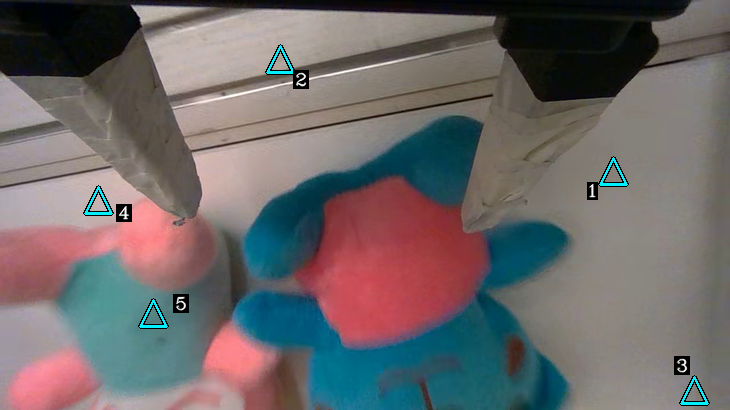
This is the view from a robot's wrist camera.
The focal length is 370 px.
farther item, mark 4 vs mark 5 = mark 4
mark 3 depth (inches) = 8.2
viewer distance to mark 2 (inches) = 9.2
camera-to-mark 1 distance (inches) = 8.6
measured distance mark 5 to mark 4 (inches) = 4.3
